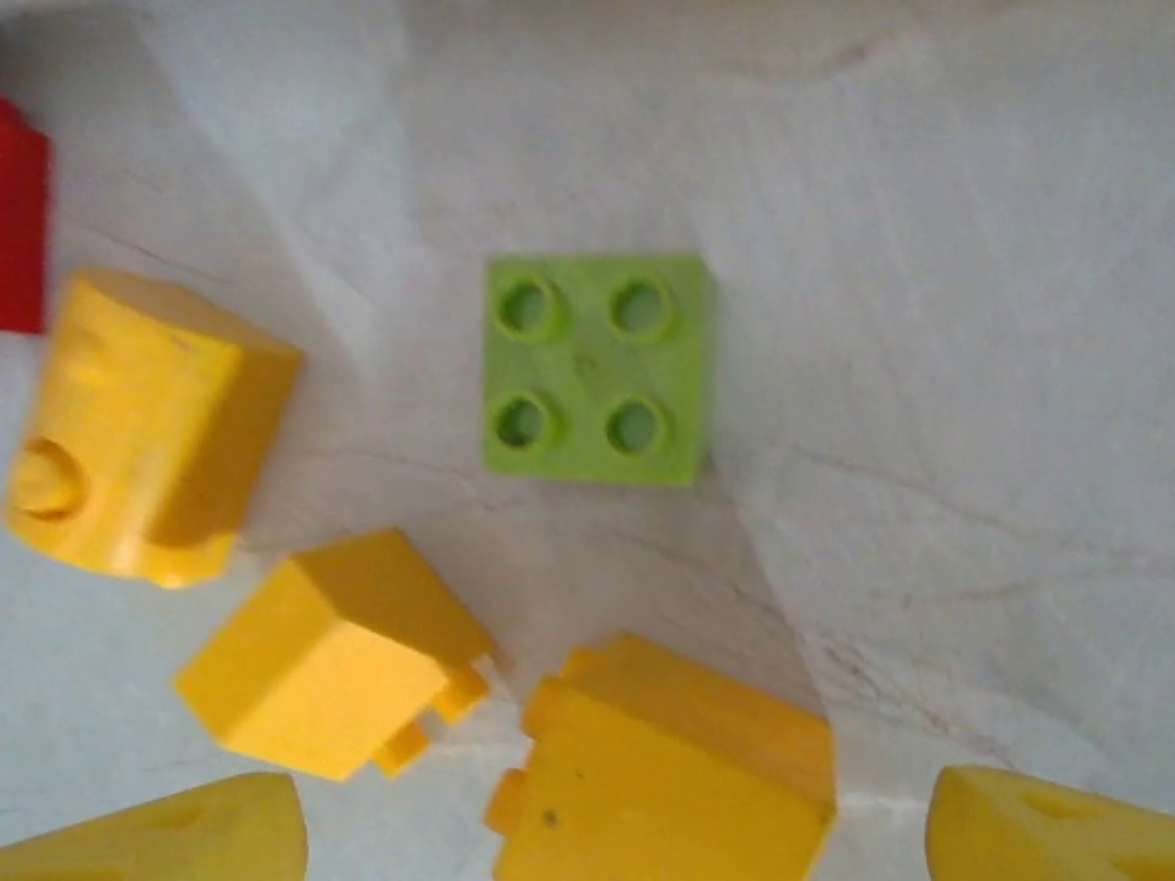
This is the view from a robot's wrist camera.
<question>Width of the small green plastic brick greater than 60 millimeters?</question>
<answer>no</answer>
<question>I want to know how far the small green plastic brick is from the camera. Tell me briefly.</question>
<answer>Depth: 114 millimeters.</answer>
